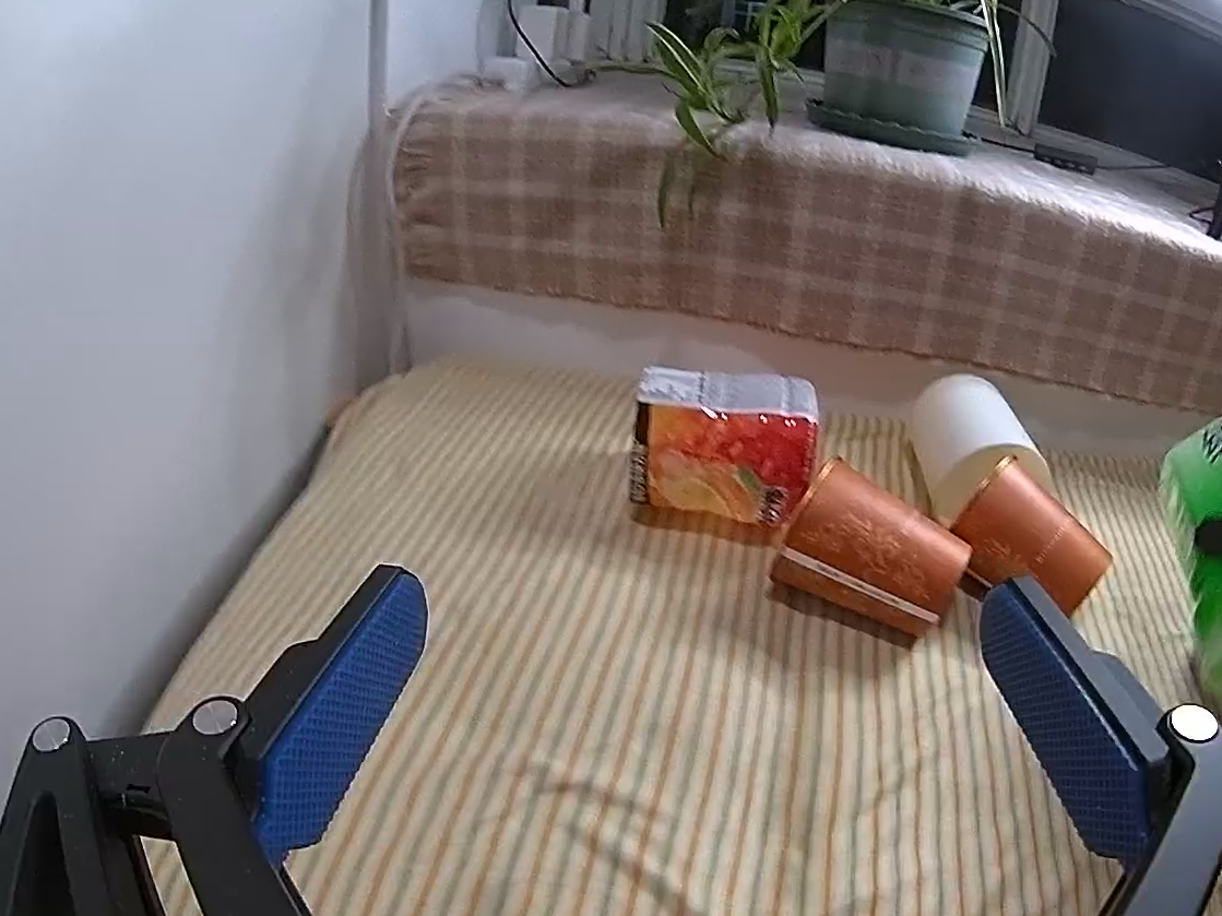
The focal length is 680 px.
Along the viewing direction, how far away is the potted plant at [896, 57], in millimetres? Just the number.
450

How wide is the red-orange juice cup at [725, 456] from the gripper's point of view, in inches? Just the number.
3.7

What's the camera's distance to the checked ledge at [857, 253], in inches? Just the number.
16.8

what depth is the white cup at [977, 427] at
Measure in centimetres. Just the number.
36.7

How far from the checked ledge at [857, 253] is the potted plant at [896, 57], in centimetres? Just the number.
17.0

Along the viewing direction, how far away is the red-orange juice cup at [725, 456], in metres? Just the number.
0.337

